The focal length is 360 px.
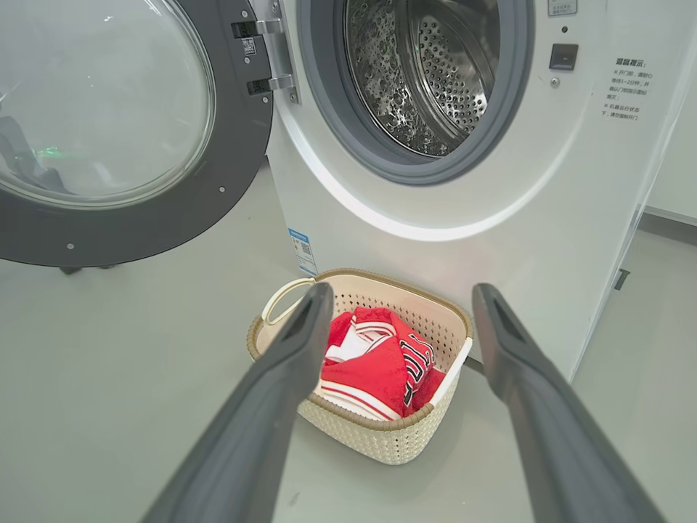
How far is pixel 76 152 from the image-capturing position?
433mm

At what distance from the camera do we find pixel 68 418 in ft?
1.980

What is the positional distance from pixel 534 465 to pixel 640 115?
0.340 meters

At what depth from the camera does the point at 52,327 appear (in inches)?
31.88

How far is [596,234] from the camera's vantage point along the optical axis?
34.3cm

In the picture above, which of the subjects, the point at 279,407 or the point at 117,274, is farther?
the point at 117,274

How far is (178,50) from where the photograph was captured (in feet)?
1.515

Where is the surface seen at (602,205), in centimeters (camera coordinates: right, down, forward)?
(24.7, -5.6, 32.8)

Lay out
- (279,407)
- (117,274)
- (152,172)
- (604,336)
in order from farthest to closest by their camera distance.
1. (117,274)
2. (604,336)
3. (152,172)
4. (279,407)

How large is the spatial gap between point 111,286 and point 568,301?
3.227 ft

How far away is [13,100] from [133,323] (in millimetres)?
516

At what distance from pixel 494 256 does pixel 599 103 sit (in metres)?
0.199

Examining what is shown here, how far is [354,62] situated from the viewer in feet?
1.833

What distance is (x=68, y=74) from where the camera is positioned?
1.342 ft

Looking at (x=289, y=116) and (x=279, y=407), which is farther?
(x=289, y=116)

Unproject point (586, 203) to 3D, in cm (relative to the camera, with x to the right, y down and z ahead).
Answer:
(23.7, -5.9, 33.7)

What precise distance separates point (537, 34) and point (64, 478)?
2.639 ft

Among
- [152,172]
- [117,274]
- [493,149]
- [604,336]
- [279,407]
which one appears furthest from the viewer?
[117,274]

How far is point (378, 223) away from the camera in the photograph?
0.563m

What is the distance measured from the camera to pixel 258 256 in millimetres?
966

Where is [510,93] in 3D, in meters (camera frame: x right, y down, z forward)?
(0.163, -0.170, 0.358)

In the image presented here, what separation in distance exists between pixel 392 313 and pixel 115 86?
458 millimetres

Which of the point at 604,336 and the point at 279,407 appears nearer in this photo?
the point at 279,407
